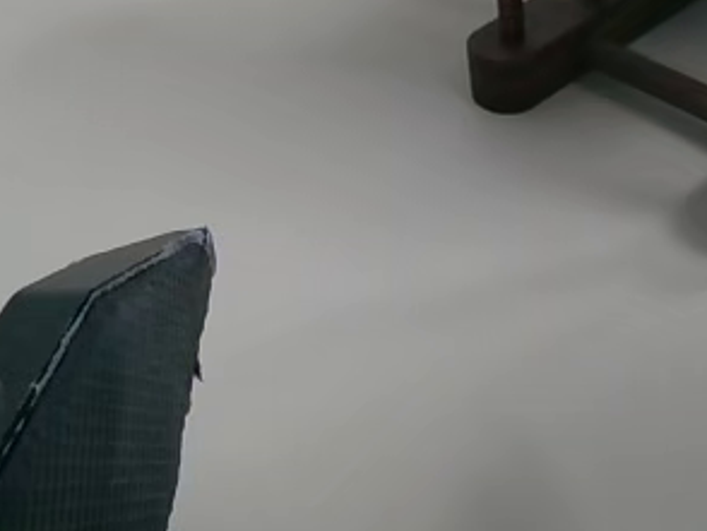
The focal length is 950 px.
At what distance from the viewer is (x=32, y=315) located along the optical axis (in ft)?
0.25

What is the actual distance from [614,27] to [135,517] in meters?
0.24

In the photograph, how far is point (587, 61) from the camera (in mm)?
273

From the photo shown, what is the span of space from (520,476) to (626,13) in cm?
16.3

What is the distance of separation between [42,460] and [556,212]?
0.18m

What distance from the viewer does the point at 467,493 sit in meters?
0.18

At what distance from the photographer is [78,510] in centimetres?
7.3

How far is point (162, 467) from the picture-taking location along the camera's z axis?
3.53 inches

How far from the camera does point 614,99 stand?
0.879 ft

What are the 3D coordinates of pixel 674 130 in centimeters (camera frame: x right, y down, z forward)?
(8.8, -3.7, 25.3)

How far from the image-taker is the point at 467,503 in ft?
0.58

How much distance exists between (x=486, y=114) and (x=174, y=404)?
19.7 cm

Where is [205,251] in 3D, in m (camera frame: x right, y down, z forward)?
(-0.015, -0.002, 0.100)

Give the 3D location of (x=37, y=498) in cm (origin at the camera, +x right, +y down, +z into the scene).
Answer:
(-2.1, 1.6, 6.8)

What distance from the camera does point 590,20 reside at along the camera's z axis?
0.895 feet

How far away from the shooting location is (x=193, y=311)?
3.89 inches
